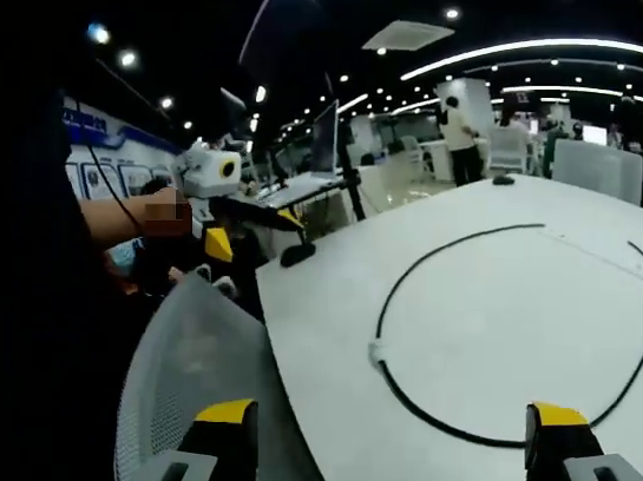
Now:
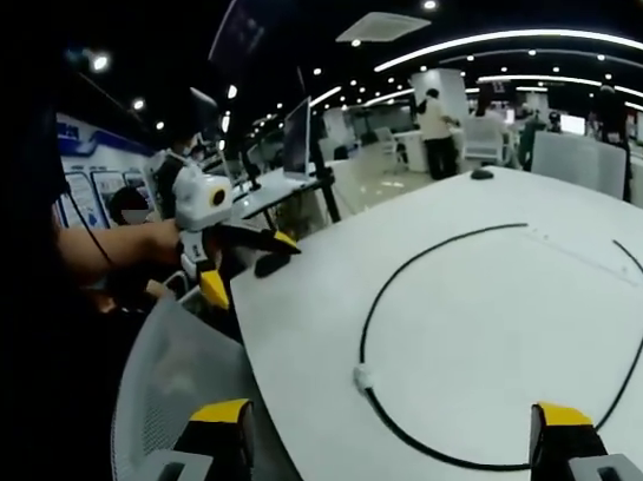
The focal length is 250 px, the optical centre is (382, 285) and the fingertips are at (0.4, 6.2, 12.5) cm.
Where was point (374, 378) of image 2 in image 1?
[388, 353]
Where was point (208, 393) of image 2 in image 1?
[226, 371]
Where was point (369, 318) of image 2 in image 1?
[388, 301]
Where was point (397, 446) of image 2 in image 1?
[406, 417]
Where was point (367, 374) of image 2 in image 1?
[381, 348]
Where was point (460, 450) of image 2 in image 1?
[470, 425]
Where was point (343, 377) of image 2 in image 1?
[359, 352]
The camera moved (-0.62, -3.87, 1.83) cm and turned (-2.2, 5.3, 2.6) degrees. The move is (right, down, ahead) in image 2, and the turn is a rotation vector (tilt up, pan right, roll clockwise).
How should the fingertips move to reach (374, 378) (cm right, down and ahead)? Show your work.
Match in image 1: (388, 353)
Lens distortion: too large to triangulate
Depth by eye ≈ 28.9 cm
Right of the camera ≈ -1.0 cm
Down from the camera ≈ 11.4 cm
From the fingertips = (right, down, depth) − fingertips = (-1.0, 11.4, 28.9) − (0.4, 6.2, 12.5) = (-1.4, 5.2, 16.4) cm
Between the fingers? no
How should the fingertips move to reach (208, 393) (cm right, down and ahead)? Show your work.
Match in image 1: (226, 371)
Lens distortion: too large to triangulate
Depth by eye ≈ 24.3 cm
Right of the camera ≈ -22.5 cm
Down from the camera ≈ 14.0 cm
From the fingertips = (right, down, depth) − fingertips = (-22.5, 14.0, 24.3) − (0.4, 6.2, 12.5) = (-22.9, 7.8, 11.8) cm
Between the fingers? no
